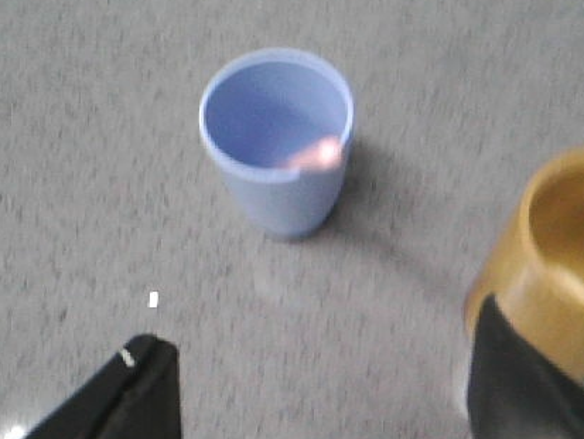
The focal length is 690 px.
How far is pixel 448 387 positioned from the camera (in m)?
0.391

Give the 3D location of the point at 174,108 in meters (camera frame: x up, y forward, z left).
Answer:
(0.077, 0.478, 0.081)

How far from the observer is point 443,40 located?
495 mm

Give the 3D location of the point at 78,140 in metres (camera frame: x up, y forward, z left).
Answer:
(0.053, 0.471, 0.143)

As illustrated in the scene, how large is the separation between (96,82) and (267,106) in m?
0.161

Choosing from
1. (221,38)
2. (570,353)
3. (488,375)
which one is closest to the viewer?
(488,375)

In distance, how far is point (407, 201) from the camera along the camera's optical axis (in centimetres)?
44.1

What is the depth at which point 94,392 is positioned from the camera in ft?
0.307

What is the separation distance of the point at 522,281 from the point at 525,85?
0.730ft

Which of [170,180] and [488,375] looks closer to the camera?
[488,375]

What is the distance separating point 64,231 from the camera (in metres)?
0.442

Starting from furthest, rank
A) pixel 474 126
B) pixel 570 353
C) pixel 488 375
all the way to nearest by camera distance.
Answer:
pixel 474 126 → pixel 570 353 → pixel 488 375

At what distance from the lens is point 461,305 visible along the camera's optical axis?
1.346 ft

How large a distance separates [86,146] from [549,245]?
29.8 centimetres

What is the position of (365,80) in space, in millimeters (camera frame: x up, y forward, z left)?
(98, 483, -51)

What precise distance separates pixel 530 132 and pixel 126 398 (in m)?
0.416

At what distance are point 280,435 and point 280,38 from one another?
0.274 meters

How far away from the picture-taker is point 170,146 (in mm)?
466

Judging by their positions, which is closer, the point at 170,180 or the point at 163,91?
the point at 170,180

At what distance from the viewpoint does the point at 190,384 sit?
0.398 meters

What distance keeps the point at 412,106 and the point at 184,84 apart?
6.27 inches

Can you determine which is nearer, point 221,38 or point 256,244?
point 256,244

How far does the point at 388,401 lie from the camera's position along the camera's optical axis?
0.389 m
